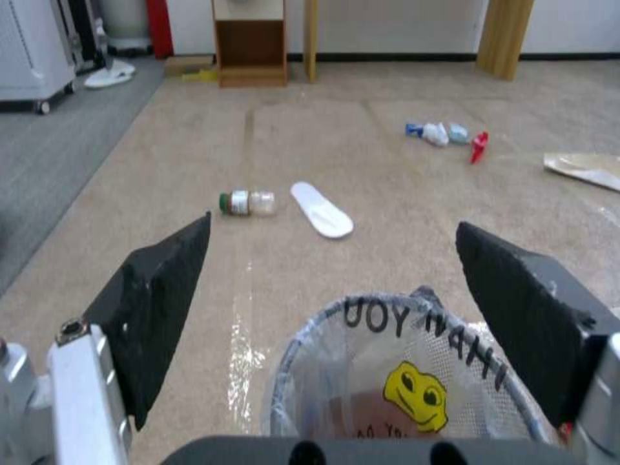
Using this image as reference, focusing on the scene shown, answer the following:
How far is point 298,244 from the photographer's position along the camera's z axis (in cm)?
86.8

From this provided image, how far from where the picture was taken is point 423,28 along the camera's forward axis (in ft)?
7.560

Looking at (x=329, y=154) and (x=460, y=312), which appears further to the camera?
(x=329, y=154)

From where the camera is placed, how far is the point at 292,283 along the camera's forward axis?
0.769m

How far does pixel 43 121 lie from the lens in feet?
4.745

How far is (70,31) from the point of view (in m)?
1.876

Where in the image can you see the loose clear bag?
(361, 361)

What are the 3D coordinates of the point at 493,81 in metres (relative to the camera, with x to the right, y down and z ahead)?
(1.178, -0.727, 2.048)

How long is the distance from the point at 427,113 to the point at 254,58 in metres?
1.088

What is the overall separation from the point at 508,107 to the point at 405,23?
0.932 metres

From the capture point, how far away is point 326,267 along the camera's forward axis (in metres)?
0.808

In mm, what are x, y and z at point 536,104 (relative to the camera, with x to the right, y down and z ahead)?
(1245, -529, 1755)

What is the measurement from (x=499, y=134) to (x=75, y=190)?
5.531 ft

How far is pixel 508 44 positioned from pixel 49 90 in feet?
8.640

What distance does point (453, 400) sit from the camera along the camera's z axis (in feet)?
1.116

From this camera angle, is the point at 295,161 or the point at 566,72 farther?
the point at 566,72

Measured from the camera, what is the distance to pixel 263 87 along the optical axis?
1838mm

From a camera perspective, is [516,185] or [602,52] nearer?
[516,185]
